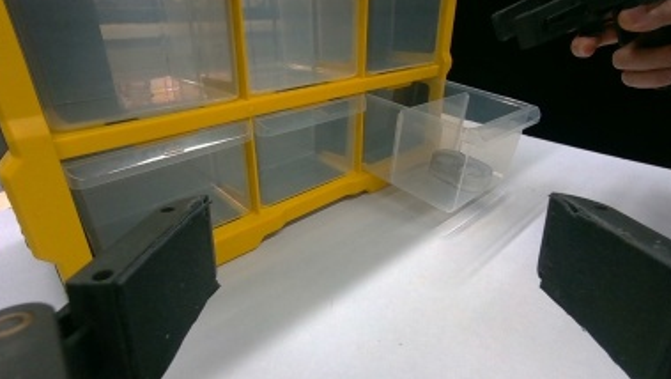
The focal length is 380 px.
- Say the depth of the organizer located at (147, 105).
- Somewhere near 23.5 cm.
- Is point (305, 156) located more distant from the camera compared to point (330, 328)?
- Yes.
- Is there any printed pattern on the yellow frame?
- No, the yellow frame looks plain, with no printed pattern on it.
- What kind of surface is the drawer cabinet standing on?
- A smooth white tabletop
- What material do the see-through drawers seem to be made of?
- Plastic
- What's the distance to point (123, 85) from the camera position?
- It's roughly 22.3 cm from the lens.
